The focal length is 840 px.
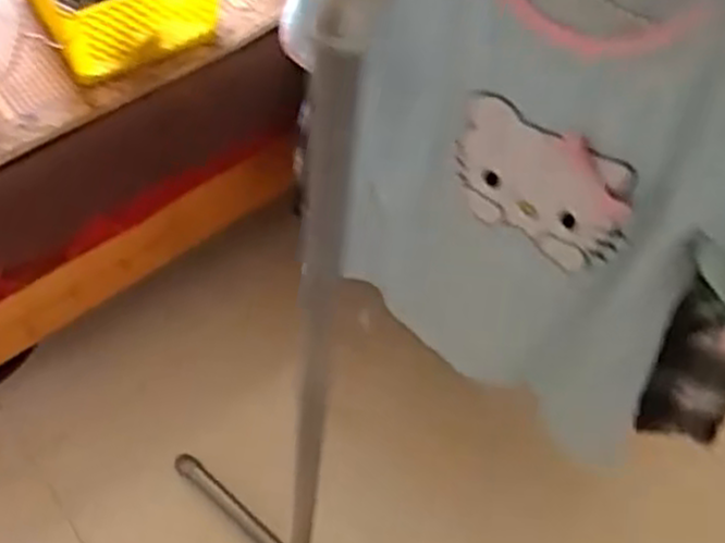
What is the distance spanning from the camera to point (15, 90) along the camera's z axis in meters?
0.948

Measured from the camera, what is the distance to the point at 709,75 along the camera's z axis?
619 mm

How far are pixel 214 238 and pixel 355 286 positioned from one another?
0.247m

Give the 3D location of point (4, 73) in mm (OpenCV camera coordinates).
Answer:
(-426, -237, 951)

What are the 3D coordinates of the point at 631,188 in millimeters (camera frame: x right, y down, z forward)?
(212, -67, 711)

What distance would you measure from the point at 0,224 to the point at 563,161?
0.623m

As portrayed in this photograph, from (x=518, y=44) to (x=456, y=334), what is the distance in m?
0.455

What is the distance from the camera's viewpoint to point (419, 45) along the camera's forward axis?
80.5cm

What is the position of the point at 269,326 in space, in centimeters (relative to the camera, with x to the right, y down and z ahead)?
(-13.8, 8.1, 123.1)

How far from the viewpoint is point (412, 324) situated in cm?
112.6

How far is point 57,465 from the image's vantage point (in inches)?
48.59

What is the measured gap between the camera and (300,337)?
47.90 inches

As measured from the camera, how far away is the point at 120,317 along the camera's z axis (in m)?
1.301

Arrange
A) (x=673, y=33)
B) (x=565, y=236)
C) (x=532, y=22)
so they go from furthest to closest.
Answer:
1. (x=565, y=236)
2. (x=532, y=22)
3. (x=673, y=33)

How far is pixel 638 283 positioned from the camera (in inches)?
31.15

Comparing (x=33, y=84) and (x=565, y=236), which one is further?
(x=33, y=84)

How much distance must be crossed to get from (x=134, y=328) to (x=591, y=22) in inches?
34.24

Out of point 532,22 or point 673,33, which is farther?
point 532,22

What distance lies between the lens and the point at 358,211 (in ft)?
3.503

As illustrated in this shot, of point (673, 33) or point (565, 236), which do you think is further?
point (565, 236)

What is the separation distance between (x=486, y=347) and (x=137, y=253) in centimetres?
51.0

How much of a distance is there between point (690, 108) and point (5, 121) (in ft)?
2.314

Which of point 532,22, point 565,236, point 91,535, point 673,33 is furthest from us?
point 91,535
